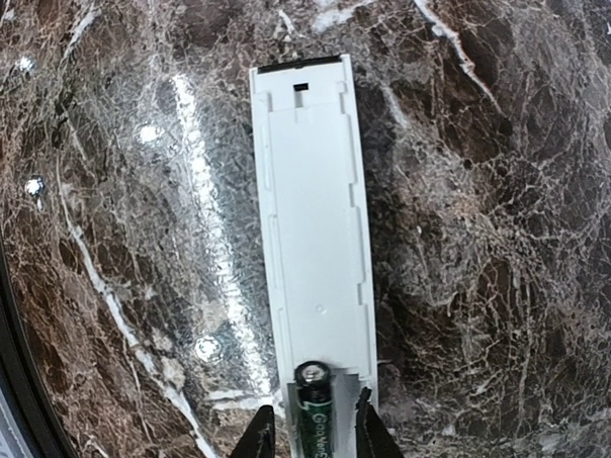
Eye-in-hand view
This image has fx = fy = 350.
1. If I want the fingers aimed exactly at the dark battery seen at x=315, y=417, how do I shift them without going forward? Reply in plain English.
I'd say 0 mm left and 4 mm up.
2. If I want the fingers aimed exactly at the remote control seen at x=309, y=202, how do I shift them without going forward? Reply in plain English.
I'd say 2 mm left and 58 mm up.
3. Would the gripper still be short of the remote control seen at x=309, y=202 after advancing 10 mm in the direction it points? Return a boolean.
True
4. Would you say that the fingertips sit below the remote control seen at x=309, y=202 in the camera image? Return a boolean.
True.
